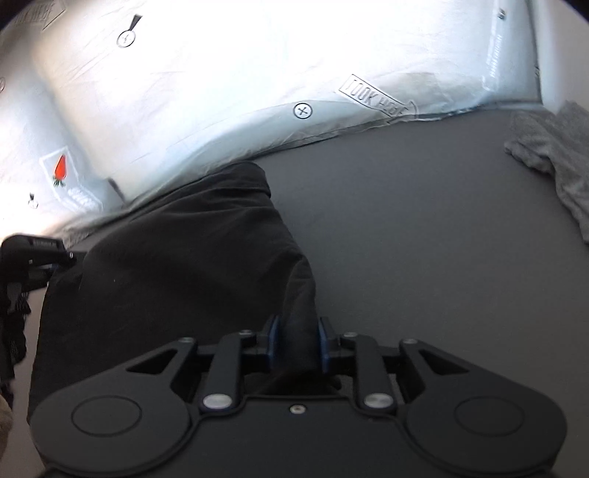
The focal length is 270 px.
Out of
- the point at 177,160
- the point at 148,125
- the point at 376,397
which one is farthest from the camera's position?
the point at 177,160

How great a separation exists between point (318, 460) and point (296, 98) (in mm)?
460

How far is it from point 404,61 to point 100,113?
0.506 meters

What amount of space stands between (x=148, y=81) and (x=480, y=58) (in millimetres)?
560

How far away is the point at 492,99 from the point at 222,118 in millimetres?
505

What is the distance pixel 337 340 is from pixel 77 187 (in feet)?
1.845

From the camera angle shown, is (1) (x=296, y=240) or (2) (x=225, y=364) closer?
(2) (x=225, y=364)

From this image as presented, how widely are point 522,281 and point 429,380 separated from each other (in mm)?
193

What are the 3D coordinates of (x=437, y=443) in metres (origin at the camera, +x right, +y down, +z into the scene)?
(0.027, 0.037, 0.040)

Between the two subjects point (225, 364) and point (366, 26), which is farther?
point (366, 26)

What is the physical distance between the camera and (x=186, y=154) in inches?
16.32

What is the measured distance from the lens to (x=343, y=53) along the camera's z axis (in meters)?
0.334

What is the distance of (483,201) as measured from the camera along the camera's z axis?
24.4 centimetres

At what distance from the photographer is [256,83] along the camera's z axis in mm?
355

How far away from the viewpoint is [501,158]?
27.9 cm

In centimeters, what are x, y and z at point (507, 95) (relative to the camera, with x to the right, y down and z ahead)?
(41.2, -32.3, 35.2)

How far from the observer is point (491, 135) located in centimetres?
31.6

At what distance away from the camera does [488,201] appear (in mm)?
241

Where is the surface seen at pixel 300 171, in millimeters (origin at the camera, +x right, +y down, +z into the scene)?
(0, -118, 365)

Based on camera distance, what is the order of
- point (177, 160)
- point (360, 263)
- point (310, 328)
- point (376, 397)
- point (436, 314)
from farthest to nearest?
point (177, 160) > point (360, 263) > point (436, 314) > point (310, 328) > point (376, 397)

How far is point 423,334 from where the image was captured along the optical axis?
184mm

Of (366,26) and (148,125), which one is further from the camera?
(148,125)

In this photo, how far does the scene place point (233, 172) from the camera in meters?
0.243
